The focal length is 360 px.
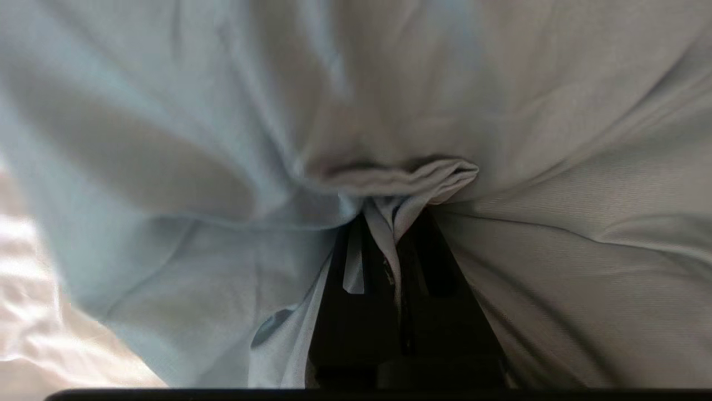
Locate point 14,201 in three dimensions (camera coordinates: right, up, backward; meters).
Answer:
(-0.340, 0.000, -0.349)

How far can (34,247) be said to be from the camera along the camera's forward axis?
0.347 metres

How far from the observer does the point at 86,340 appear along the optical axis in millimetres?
341

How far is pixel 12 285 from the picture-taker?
35.4cm

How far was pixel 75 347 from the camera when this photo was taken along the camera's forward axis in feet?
1.126

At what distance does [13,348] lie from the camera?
1.173ft

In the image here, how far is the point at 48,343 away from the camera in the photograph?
0.349 m

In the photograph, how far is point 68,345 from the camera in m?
0.344

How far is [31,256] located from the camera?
0.348 metres

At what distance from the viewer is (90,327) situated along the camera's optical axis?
0.339 metres
